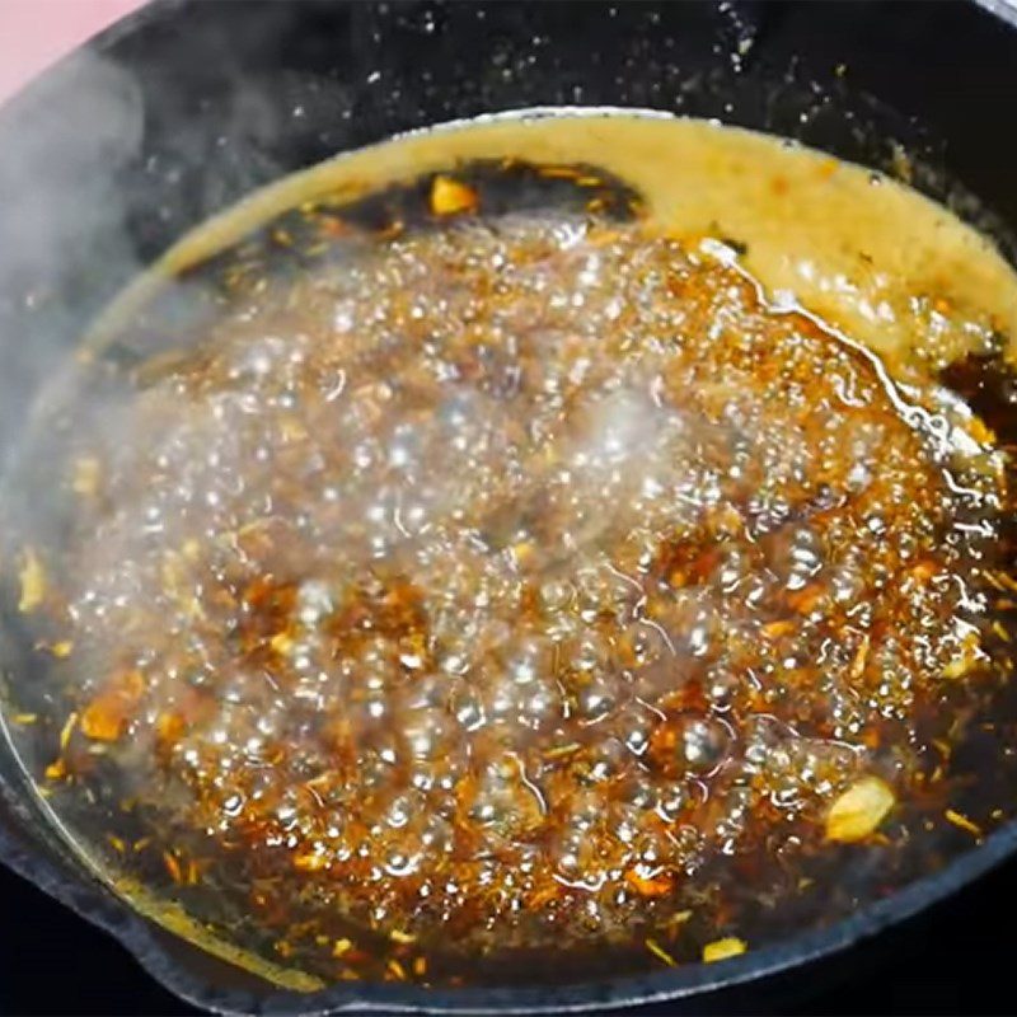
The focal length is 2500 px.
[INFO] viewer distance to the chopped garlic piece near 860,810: 18 inches
